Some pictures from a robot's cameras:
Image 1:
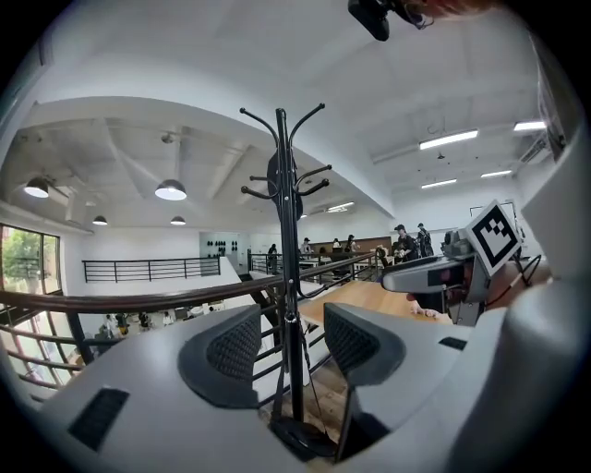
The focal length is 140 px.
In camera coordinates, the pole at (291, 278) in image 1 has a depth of 38 cm.
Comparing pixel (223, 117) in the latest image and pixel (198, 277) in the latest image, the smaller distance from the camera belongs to pixel (223, 117) in the latest image.
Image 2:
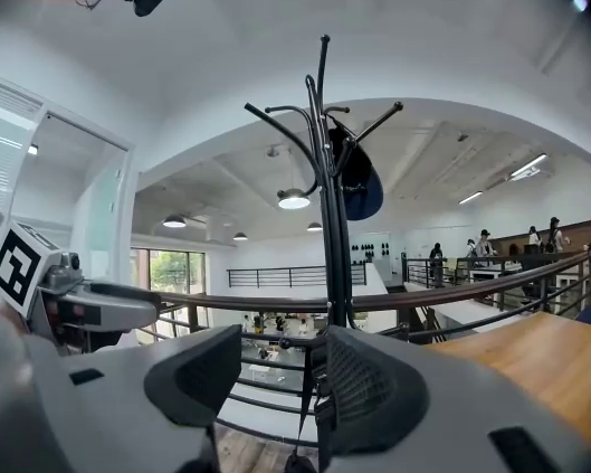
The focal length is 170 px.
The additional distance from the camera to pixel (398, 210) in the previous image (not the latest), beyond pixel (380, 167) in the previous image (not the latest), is 121 cm.
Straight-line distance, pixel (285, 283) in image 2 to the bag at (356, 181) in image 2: 641 cm.
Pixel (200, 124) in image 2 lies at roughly 114 cm from the camera.
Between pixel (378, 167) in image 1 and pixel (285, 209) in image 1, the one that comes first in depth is pixel (285, 209) in image 1.
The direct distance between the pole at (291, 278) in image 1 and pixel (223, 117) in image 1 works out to 111 cm.
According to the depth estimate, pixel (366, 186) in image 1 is 245 cm from the camera.
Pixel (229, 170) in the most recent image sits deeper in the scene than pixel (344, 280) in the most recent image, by 317 cm.
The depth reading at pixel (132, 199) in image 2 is 113 cm.
